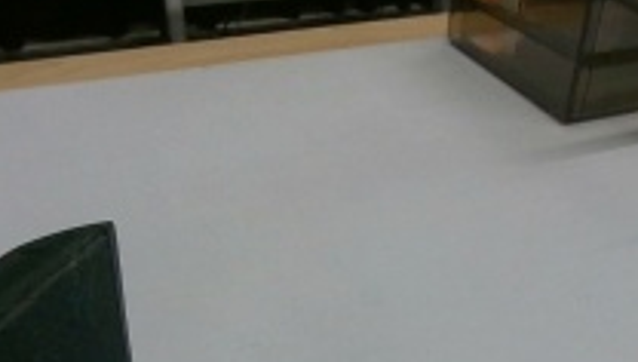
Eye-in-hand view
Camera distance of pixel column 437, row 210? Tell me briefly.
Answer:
Relative to the camera, pixel column 437, row 210 sits at a depth of 28.9 cm.
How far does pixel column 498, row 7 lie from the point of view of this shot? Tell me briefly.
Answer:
The distance from the camera to pixel column 498, row 7 is 39.1 cm.
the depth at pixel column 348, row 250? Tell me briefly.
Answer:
From the lens, pixel column 348, row 250 is about 26.7 cm away.
